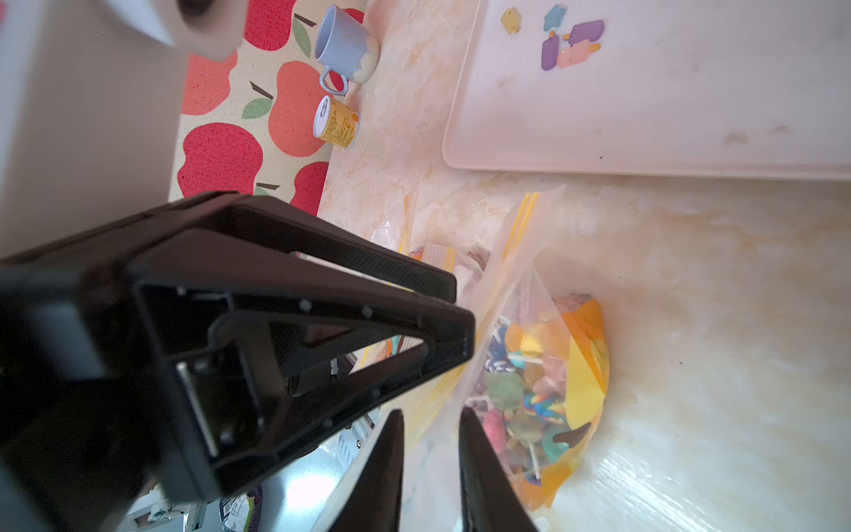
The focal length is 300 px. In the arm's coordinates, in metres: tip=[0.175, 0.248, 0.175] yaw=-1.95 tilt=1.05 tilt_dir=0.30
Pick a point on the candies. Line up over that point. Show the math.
Candies: pixel (529, 391)
Spot straight below the gripper: (429, 426)
Offset right in the picture ~ -0.026 m, ignoring height (the point only appears right of the landing spot because of the viewpoint)
Offset up in the picture ~ -0.001 m
Picture right, in the arm's axes = (cos(yaw), sin(yaw)) = (cos(-1.95), sin(-1.95)) = (-0.370, -0.929)
Picture up, in the arm's axes = (-sin(yaw), cos(yaw)) = (0.929, -0.370)
Move = offset right * picture right + offset up * picture up = -0.026 * (-0.370, -0.929) + (-0.001) * (0.929, -0.370) = (0.009, 0.025) m
New position = tip + move = (0.175, 0.248) + (0.009, 0.025) = (0.184, 0.273) m
Length of the move = sqrt(0.009**2 + 0.025**2) = 0.027 m
Lined up before the move (within 0.02 m)? 0.027 >= 0.02, so no
